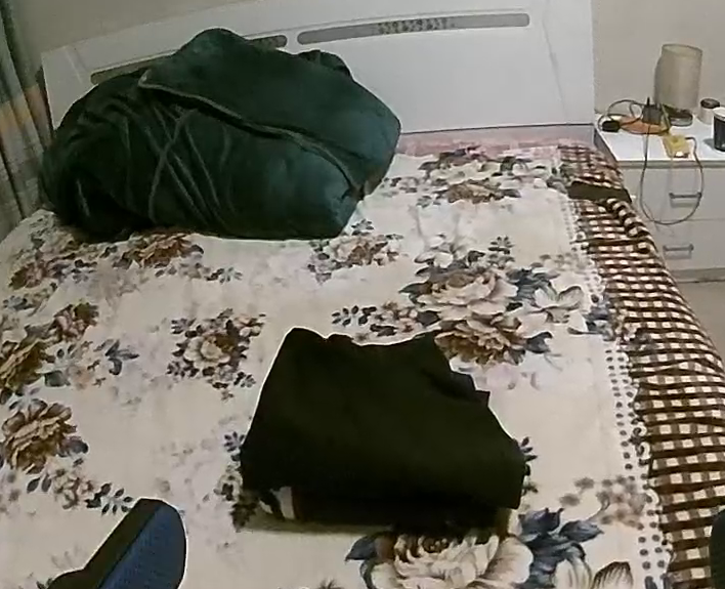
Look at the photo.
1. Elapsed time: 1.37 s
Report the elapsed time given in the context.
1.37 s
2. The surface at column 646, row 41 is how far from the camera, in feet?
About 5.6 ft.
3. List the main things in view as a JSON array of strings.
["bed", "headboard", "floral bed cover", "dark green blanket", "dark folded cloth", "white nightstand", "cylindrical beige object", "cables", "curtain"]
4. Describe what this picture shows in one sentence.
A bedroom scene shows a bed with a floral cover, a bundled dark green blanket near the headboard, a folded dark cloth item in front of it, and a white bedside unit with drawers on the right.
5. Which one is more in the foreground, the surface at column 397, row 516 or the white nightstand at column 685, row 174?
The closer one is the surface at column 397, row 516.
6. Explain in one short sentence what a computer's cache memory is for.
Cache memory keeps frequently used data close to the processor so it can be reached quickly.
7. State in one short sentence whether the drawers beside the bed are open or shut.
The drawers are shut.
